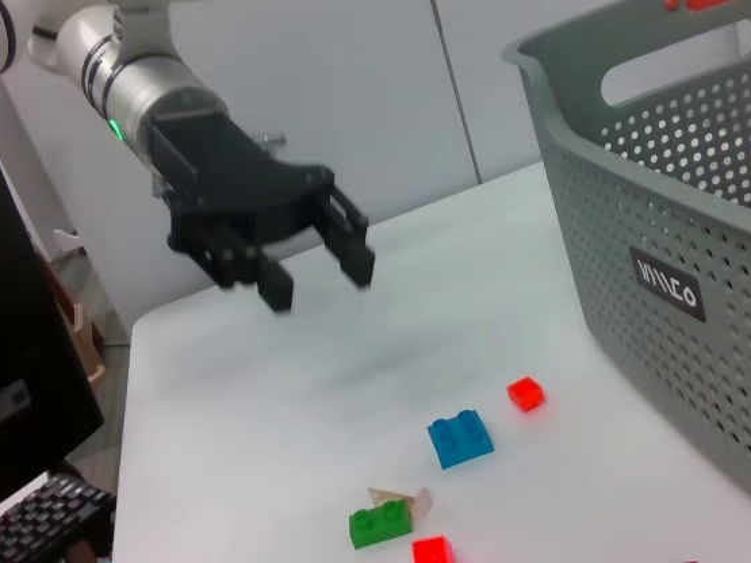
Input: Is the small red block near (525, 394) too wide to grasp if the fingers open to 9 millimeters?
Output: yes
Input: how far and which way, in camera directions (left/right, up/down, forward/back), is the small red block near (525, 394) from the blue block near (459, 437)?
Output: 41 millimeters right, 23 millimeters up, 13 millimeters forward
